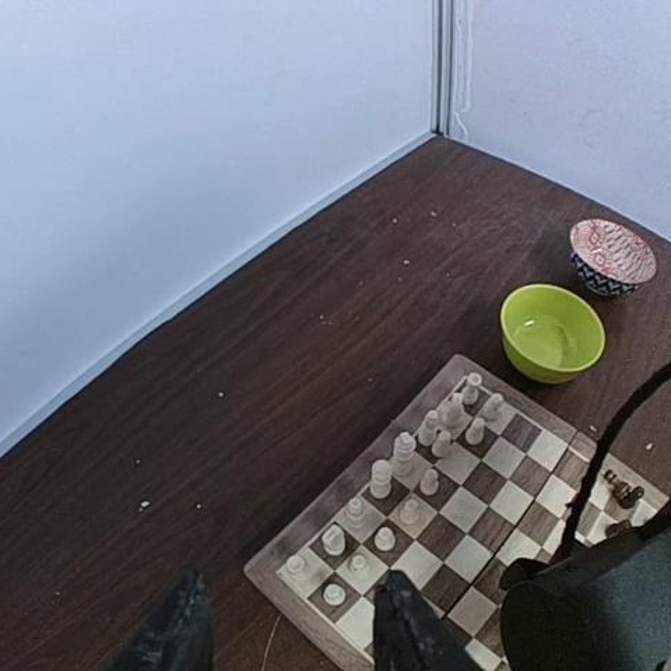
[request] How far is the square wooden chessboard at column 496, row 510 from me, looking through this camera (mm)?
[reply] 346 millimetres
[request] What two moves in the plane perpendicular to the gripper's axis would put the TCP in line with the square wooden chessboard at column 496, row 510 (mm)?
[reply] right by 168 millimetres, down by 177 millimetres
